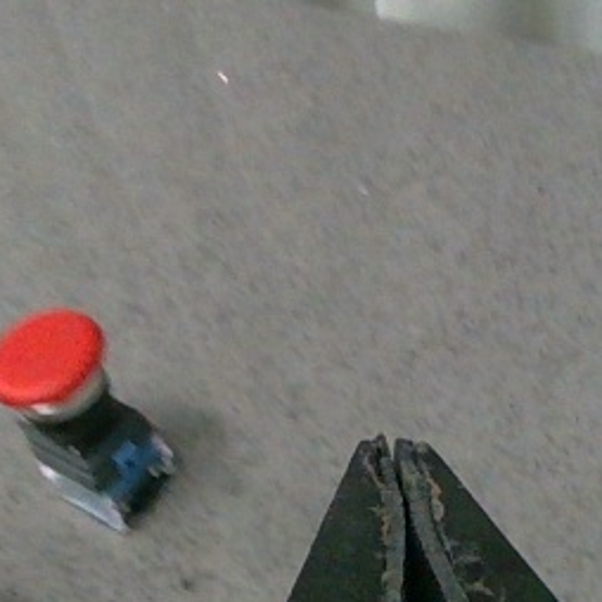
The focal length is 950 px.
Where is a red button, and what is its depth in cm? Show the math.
Location: (48, 354)
Edge pixels: (1, 402), (87, 316)
Size in the image = sqrt((87 - 1)**2 + (402 - 316)**2) = 122 px
Physical size ~ 3.6 cm
Distance from the camera = focal length * physical size / size in the image = 950 * 3.6 / 122 = 28.0 cm
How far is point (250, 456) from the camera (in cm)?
34.6
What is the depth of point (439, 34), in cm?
52.9
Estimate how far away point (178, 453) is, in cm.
35.2
